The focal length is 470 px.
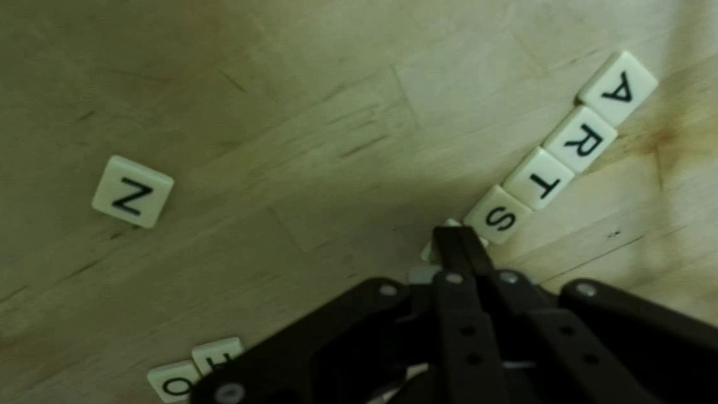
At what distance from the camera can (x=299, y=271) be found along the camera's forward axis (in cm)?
17.2

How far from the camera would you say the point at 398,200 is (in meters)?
0.162

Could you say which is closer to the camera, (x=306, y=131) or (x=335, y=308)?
(x=335, y=308)

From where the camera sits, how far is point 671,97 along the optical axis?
0.515ft

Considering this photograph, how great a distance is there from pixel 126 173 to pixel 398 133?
0.271ft

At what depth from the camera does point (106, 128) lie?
13.6 cm

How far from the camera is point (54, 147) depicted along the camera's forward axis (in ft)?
0.448

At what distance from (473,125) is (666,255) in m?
0.112

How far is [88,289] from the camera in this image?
6.42 inches

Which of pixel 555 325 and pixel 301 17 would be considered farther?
pixel 301 17

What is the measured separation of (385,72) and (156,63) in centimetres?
6.3

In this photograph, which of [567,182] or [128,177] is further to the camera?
[567,182]

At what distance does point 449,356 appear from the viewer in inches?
3.46

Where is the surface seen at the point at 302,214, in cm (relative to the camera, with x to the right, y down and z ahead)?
(-1.9, 0.4, 16.0)

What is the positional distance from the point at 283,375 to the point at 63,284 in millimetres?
111

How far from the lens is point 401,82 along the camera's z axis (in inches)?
5.55

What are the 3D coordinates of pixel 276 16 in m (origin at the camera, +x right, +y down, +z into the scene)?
(-0.022, -0.049, 0.127)

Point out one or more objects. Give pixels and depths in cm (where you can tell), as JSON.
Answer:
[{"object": "bench", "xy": [273, 93], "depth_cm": 13.8}, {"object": "pale letter tile", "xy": [427, 252]}, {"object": "lone tile", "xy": [132, 192], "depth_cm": 14.2}]
